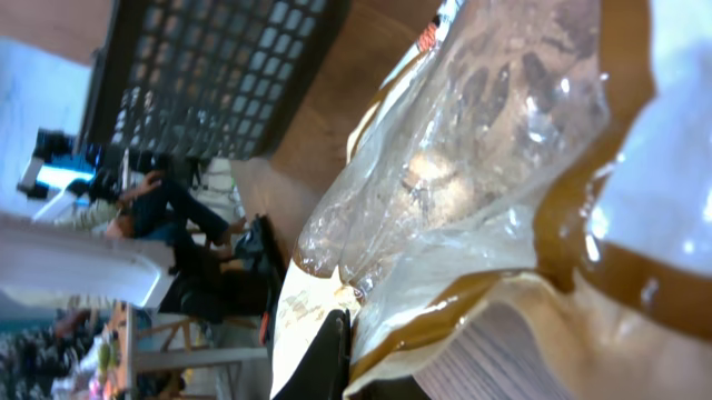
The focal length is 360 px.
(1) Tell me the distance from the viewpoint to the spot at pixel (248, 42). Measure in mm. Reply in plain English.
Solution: From where the picture was taken, the spot at pixel (248, 42) is about 494mm away.
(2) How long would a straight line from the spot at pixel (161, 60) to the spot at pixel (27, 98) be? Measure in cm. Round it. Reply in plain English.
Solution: The Euclidean distance from the spot at pixel (161, 60) to the spot at pixel (27, 98) measures 381cm.
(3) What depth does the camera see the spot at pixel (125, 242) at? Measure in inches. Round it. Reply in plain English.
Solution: The spot at pixel (125, 242) has a depth from the camera of 15in.
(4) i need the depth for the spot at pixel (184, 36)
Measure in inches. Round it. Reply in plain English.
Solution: From the viewpoint of this photo, the spot at pixel (184, 36) is 18in away.
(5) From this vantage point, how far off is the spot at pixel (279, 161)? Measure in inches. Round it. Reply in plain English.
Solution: The distance from the camera to the spot at pixel (279, 161) is 25in.
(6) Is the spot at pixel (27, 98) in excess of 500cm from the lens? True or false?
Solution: False.
